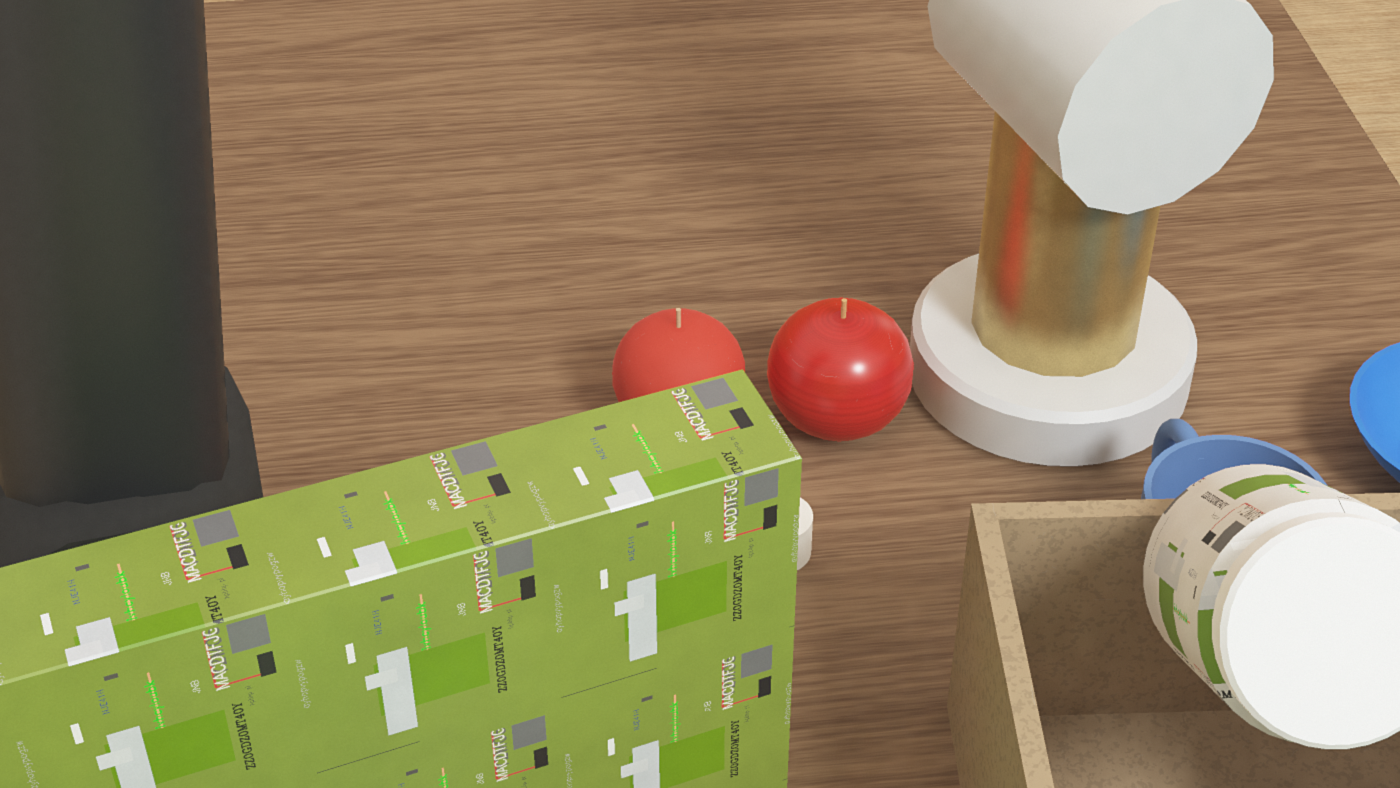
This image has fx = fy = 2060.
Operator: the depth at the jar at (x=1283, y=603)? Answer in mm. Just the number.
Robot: 680
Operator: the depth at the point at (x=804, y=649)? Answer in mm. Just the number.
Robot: 903
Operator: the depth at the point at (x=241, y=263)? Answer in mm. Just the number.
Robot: 1114
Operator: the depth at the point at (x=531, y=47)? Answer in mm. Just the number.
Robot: 1282
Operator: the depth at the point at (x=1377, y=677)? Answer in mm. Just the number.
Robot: 682
